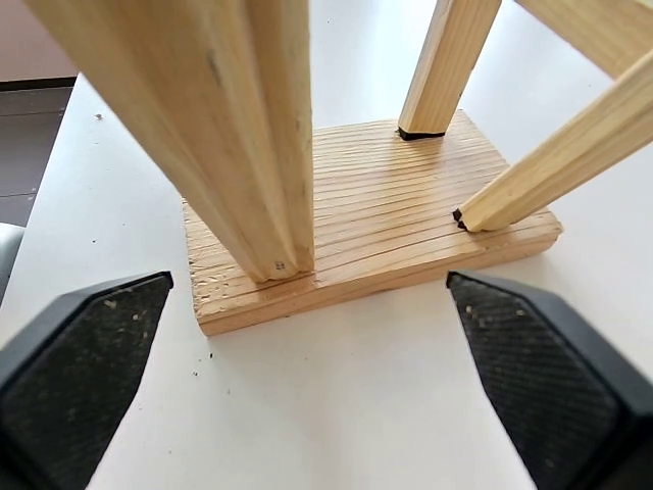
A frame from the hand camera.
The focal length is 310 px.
Prompt: What is the distance between the camera and the spot at pixel <148, 229>?
a: 378 millimeters b: 199 millimeters
Response: b

Prompt: Let me know how far beyond the spot at pixel <66, 368> the spot at pixel <252, 442> sits along the viewing direction.
a: 78 millimeters b: 45 millimeters
Response: a

Prompt: what depth is the spot at pixel <460, 16> at
a: 165 millimeters b: 251 millimeters
Response: a

Prompt: What distance separates the spot at pixel <323, 198> from the camera?
a: 401 millimeters b: 40 millimeters c: 86 millimeters d: 186 millimeters
Response: d

